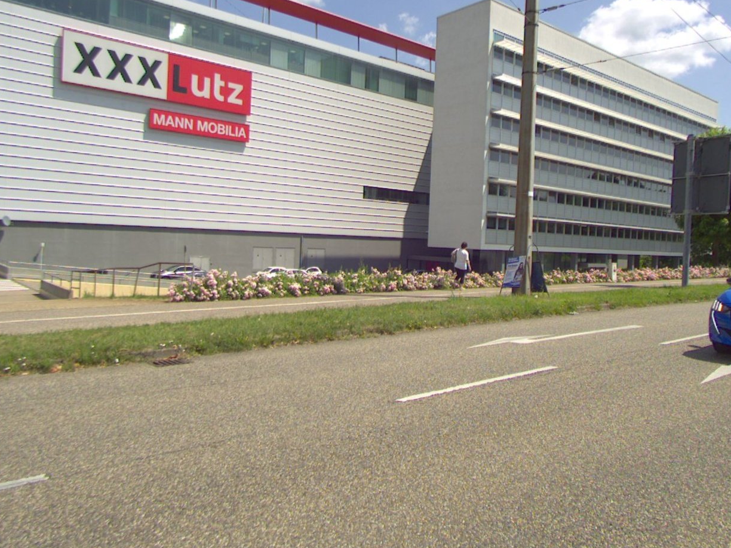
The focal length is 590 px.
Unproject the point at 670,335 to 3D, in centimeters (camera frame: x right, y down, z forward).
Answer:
(535, 104, 1056)

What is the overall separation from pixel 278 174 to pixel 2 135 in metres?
26.0

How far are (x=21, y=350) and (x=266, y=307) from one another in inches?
226

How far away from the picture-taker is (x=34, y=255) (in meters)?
49.5

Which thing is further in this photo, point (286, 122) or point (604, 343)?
point (286, 122)

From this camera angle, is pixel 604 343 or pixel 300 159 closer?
pixel 604 343

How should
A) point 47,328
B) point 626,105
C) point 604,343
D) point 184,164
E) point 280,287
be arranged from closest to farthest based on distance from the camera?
point 47,328, point 604,343, point 280,287, point 184,164, point 626,105

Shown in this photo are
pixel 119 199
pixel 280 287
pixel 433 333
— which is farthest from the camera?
pixel 119 199

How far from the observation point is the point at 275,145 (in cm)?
6323

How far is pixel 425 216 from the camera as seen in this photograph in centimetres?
7847

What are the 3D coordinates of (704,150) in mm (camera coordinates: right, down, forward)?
(12581, -4426, 22002)

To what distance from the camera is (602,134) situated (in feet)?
232

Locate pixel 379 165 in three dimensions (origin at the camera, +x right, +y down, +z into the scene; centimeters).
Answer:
(173, -1297, 7279)

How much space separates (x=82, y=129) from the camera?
50889mm

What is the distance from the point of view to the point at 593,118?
7190 centimetres

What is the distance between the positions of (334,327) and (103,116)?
5002 cm

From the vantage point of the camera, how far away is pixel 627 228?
78.6m

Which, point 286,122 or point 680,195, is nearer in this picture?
point 680,195

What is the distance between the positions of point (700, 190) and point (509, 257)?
1093cm

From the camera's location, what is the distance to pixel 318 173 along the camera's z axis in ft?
220

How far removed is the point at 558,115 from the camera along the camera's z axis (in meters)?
67.3

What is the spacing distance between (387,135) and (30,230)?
4124 cm

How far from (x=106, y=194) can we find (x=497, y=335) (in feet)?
164
